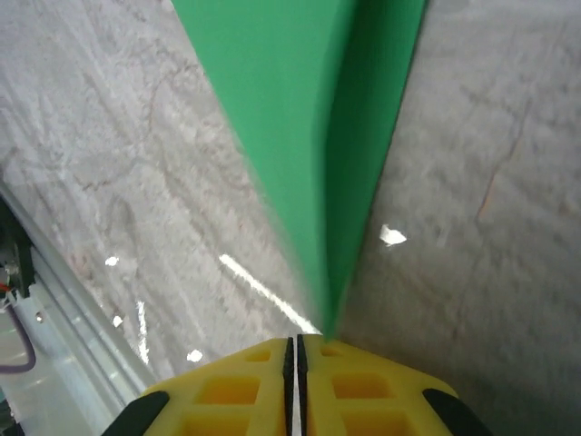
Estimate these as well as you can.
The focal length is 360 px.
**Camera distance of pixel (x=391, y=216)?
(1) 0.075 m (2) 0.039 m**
(1)

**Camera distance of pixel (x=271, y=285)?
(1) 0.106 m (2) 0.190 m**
(1)

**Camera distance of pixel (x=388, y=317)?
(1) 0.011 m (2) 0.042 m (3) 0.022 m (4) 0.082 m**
(4)

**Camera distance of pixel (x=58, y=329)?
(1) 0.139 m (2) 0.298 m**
(2)

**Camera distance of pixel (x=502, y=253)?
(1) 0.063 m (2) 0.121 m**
(1)

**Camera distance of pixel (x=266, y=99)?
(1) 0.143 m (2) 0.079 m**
(2)

